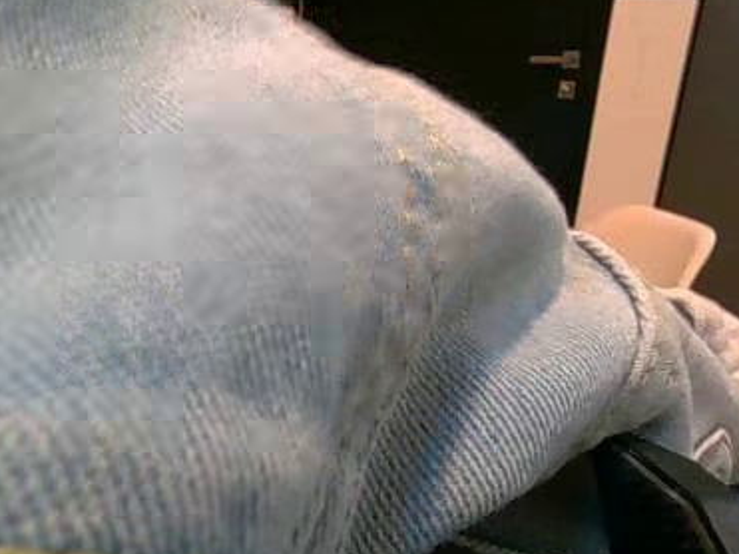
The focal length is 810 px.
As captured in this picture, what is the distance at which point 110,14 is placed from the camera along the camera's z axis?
72mm

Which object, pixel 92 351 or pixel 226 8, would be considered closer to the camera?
pixel 92 351

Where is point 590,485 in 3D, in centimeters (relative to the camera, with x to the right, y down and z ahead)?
(3.0, 2.8, 11.0)

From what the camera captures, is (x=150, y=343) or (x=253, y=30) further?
(x=253, y=30)

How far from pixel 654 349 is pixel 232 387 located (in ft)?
0.21

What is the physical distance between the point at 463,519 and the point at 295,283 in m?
0.03

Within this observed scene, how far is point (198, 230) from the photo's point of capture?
0.06m

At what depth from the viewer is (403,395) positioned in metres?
0.08

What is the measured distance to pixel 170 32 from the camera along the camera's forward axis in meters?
0.08

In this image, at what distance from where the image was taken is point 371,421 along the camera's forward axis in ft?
0.24

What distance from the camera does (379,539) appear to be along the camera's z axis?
7.4 cm

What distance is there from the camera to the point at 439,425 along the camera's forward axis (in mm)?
80

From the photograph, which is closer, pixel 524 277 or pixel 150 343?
pixel 150 343

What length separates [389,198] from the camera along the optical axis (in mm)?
77

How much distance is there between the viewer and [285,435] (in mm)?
62

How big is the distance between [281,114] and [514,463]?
0.04 metres

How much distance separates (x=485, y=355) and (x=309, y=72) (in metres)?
0.03

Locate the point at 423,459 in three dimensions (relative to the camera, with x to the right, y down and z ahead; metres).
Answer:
(0.005, 0.018, 0.078)

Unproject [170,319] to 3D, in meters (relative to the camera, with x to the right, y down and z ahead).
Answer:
(-0.014, 0.003, 0.058)

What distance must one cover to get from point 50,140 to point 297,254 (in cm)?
2.2
